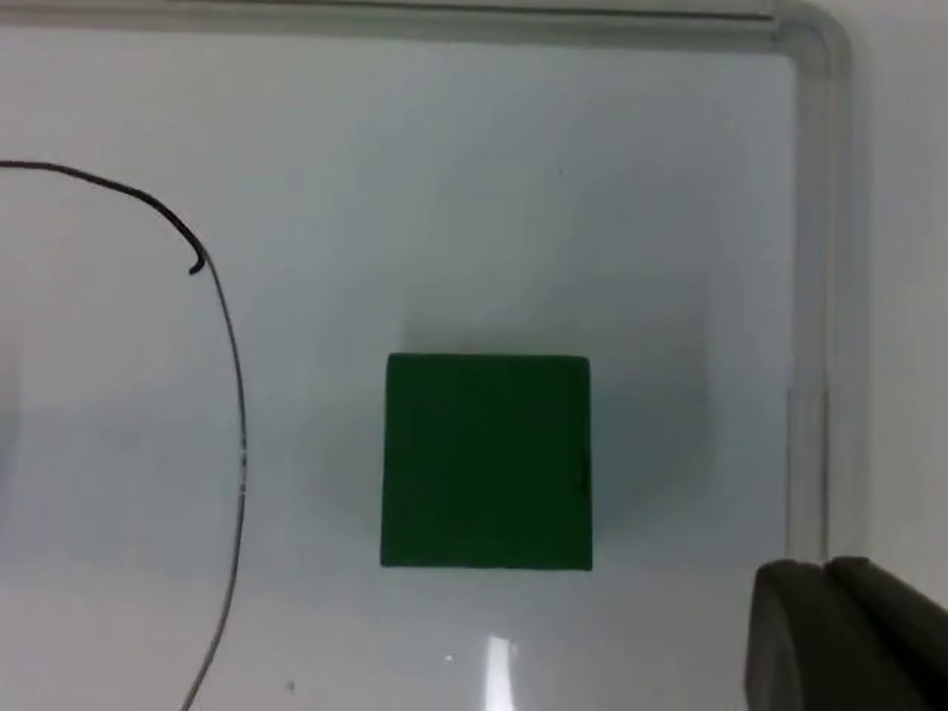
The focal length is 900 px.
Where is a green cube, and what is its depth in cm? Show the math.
Position in the image: (485, 489)
Endpoints: (486, 566), (489, 356)
Span in the image = sqrt((489 - 486)^2 + (566 - 356)^2) = 210 px
Physical span ≈ 5.0 cm
Depth = focal length * physical span / span in the image = 900 * 5.0 / 210 = 21.4 cm
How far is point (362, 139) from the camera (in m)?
0.285
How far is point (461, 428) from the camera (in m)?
0.213
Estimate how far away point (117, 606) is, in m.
0.261
